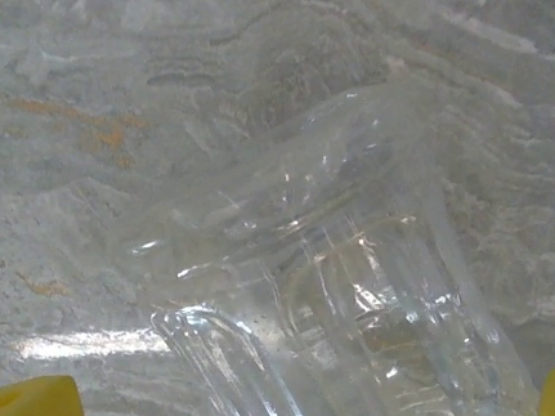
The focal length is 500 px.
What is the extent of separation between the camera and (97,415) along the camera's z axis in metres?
0.155

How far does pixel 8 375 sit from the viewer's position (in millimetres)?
154

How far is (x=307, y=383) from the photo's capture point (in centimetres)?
14.6

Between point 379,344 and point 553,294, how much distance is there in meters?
0.050

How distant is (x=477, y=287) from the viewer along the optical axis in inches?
5.30

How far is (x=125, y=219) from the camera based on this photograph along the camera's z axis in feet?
0.458

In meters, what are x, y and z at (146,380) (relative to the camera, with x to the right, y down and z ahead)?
(-0.039, 0.051, 0.150)

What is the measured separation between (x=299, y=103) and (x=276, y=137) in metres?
0.010

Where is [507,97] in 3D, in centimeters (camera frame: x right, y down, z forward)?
(5.8, -2.8, 12.3)

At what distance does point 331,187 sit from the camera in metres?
0.132

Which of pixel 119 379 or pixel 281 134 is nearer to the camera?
pixel 281 134

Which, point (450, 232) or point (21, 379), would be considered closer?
point (450, 232)

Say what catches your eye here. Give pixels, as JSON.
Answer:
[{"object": "clear bottle", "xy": [343, 322]}]

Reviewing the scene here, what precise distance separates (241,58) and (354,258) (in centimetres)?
6.0

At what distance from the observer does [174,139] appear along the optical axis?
0.134 meters

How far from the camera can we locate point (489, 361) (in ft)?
0.456

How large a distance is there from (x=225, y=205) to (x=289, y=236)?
0.062ft
